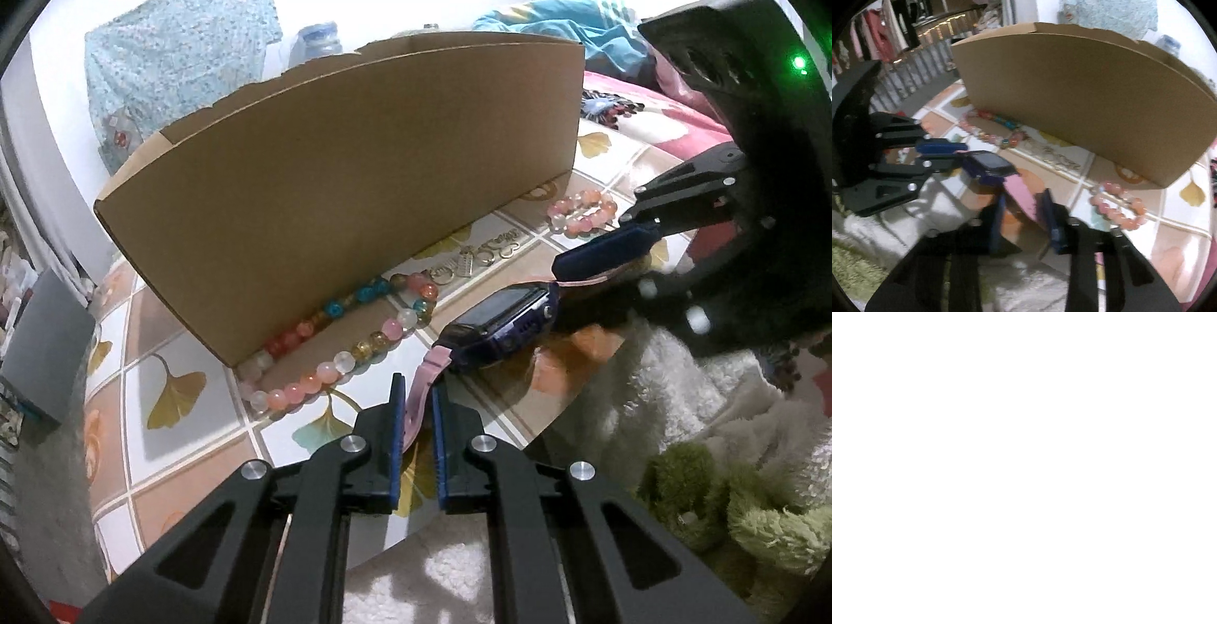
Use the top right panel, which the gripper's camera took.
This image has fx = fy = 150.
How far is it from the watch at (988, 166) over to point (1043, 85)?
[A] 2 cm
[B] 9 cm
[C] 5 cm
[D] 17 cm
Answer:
B
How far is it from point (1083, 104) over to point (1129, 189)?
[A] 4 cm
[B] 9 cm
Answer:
B
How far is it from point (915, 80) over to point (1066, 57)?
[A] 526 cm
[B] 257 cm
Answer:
B
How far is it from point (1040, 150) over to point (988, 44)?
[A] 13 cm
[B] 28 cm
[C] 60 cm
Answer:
A
